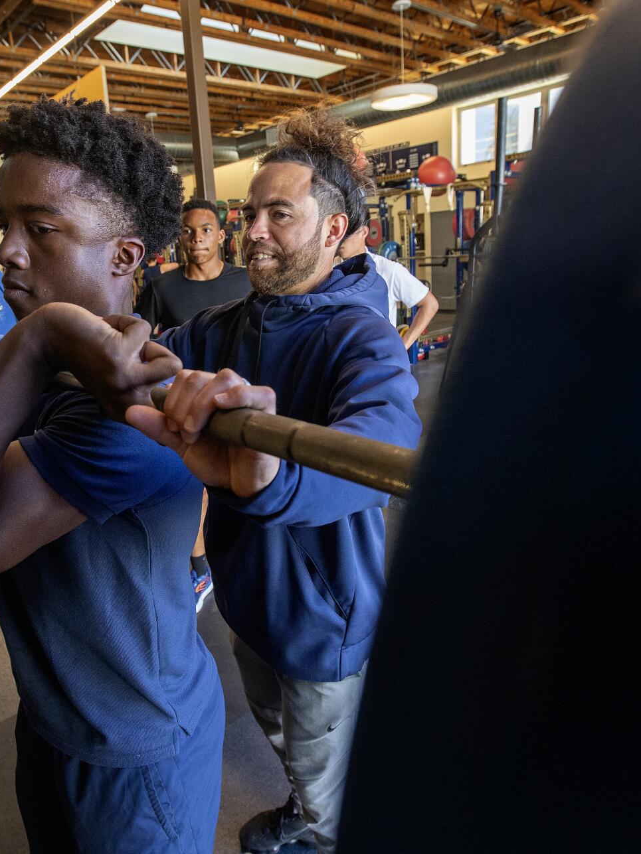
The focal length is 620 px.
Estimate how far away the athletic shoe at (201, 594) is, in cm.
274.0
